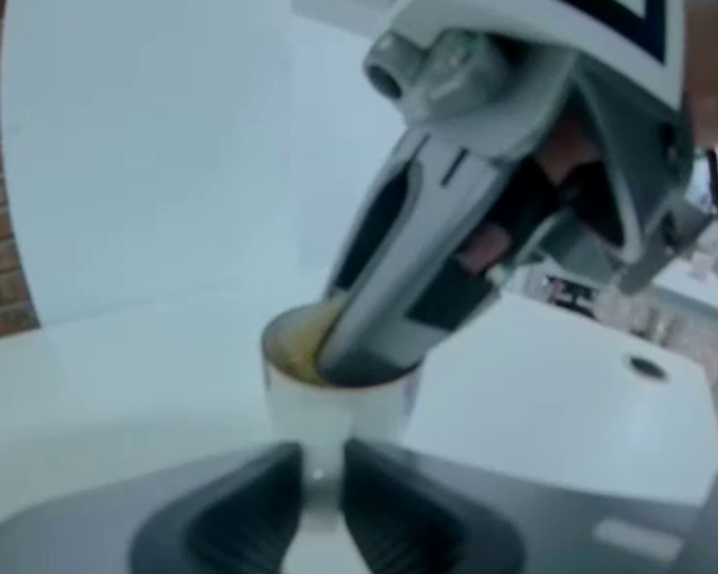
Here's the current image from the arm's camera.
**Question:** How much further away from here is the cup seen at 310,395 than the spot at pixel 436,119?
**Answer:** Close to 3.1 cm.

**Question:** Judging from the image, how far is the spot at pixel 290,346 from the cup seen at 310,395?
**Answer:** roughly 2.4 cm

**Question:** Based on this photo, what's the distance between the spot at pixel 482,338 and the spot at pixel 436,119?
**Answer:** 30.7 cm

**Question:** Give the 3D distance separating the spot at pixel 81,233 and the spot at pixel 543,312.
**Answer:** It comes to 64.3 cm.

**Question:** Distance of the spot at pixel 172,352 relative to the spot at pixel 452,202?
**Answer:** Roughly 29.7 cm in a straight line.

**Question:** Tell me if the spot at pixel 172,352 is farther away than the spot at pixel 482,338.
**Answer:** No.

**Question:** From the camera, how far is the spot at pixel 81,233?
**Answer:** It's about 27.2 cm away.

